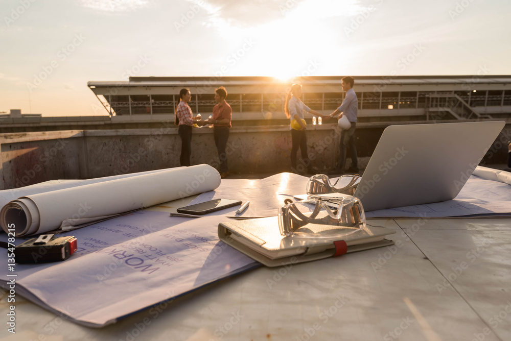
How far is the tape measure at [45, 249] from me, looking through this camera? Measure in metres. Maybe 0.469 metres.
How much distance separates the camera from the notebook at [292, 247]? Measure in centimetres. Somewhere near 44.9 centimetres.
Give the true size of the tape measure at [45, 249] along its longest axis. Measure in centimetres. That's around 7.7 centimetres.
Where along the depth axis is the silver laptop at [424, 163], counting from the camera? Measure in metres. Depth: 0.651 metres.
